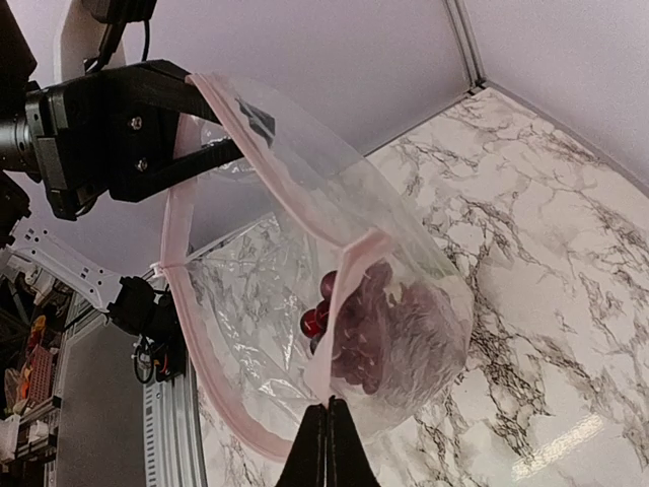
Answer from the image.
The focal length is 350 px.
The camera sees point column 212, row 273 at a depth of 25.6 in.
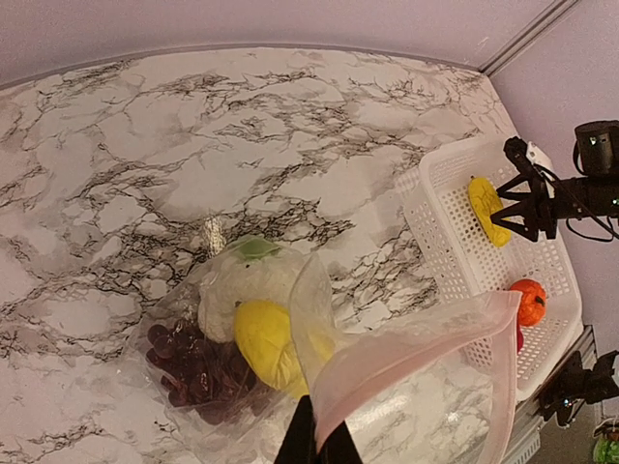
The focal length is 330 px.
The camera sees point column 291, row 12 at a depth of 17.1 in.
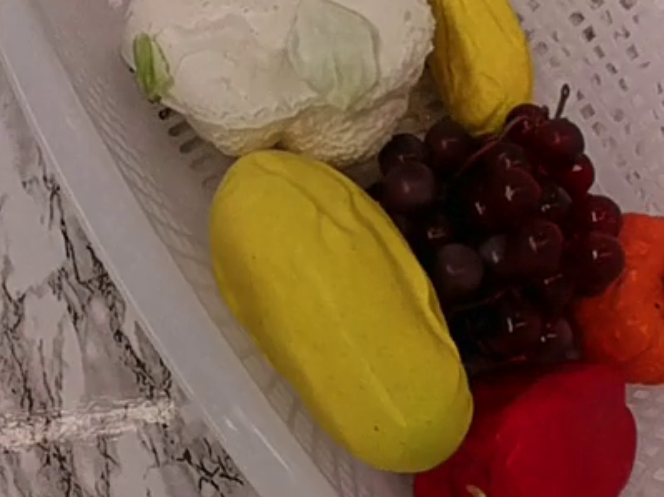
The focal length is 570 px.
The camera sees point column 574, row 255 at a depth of 7.6 in.
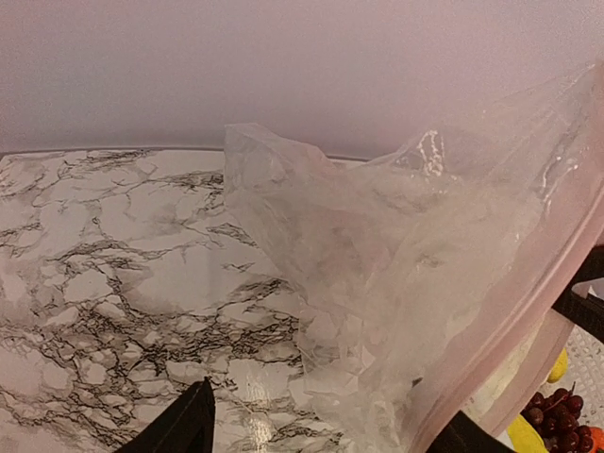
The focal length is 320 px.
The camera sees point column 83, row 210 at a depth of 13.5 in.
